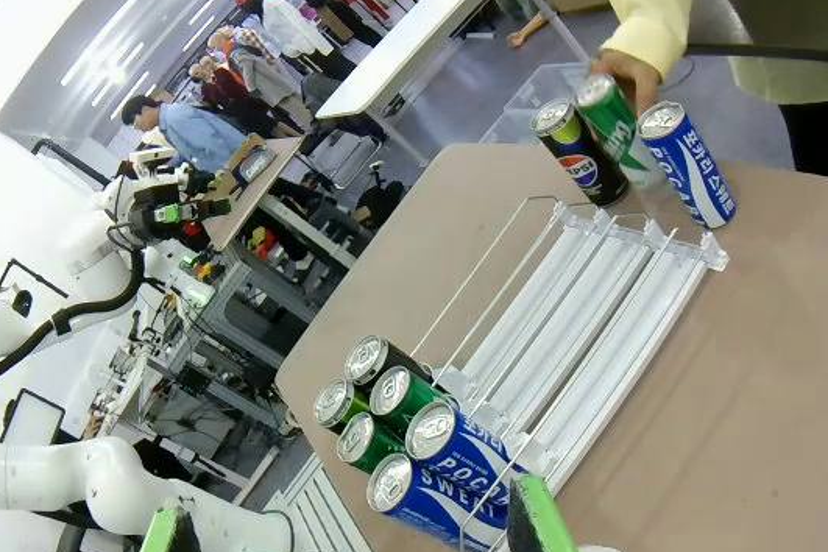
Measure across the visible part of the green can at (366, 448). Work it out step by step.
True size: about 4.4 cm
Edge pixels: (353, 465), (383, 428)
Apparent size = sqrt((383 - 353)^2 + (465 - 428)^2) = 48 px
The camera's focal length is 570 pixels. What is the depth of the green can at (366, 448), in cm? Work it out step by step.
Depth = focal length * true size / apparent size = 570 * 4.4 / 48 = 52.2 cm
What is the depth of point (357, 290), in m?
1.032
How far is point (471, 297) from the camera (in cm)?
75.8
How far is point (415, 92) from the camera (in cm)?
427.7
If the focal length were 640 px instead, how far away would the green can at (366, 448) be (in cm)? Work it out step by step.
Depth = focal length * true size / apparent size = 640 * 4.4 / 48 = 58.7 cm
